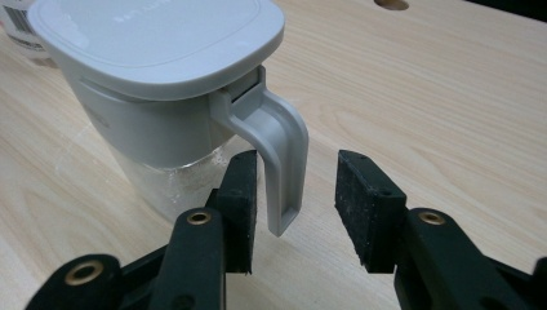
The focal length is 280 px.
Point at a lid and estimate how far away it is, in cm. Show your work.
Pixel: (164, 48)
Opposite edges: (56, 49), (274, 49)
Apparent span = 274 - 56 = 218 px
Real span ~ 6.8 cm
Distance from the camera = focal length * real span / apparent span = 280 * 6.8 / 218 = 8.7 cm
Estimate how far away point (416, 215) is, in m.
0.07
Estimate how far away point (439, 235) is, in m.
0.06
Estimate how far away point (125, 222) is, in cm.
17.1
